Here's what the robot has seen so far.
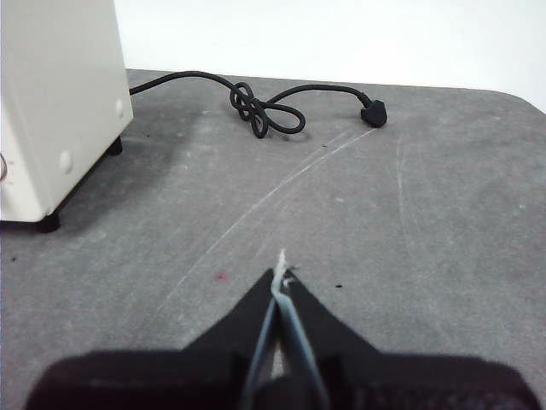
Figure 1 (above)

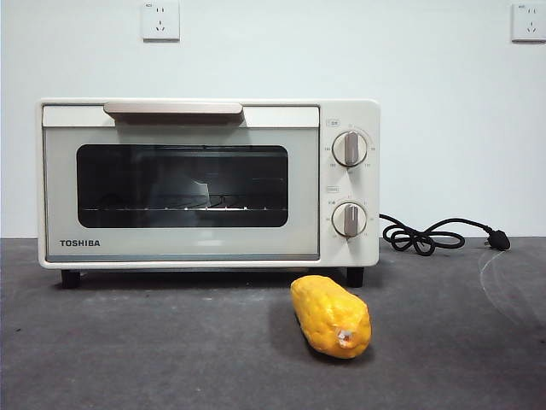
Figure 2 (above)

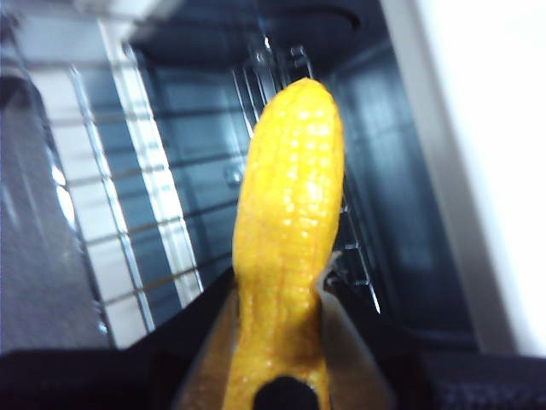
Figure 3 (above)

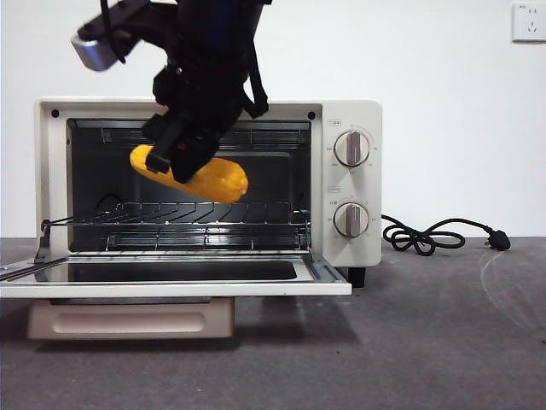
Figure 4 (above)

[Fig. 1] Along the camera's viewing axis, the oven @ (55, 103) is twenty-nine centimetres out.
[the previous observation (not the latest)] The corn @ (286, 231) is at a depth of twelve centimetres.
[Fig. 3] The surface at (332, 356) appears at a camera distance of eleven centimetres.
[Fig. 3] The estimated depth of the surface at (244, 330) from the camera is twelve centimetres.
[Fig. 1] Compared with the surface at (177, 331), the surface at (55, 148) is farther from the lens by five centimetres.
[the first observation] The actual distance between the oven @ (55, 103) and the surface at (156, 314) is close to seventeen centimetres.
